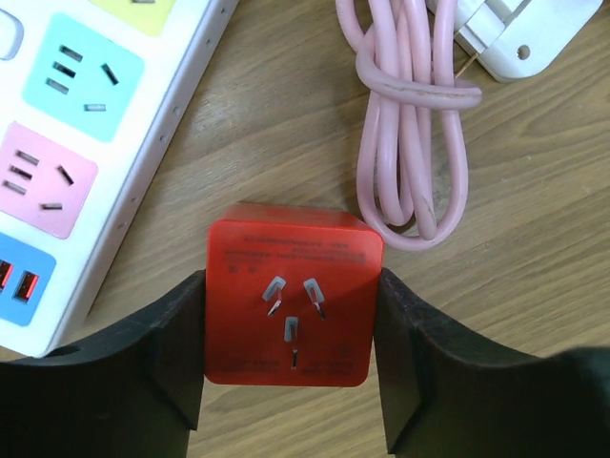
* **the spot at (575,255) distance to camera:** 198 mm
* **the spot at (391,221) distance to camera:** 161 mm
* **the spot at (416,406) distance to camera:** 83 mm
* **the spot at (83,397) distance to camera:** 60 mm
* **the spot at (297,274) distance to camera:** 118 mm
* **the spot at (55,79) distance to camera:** 131 mm
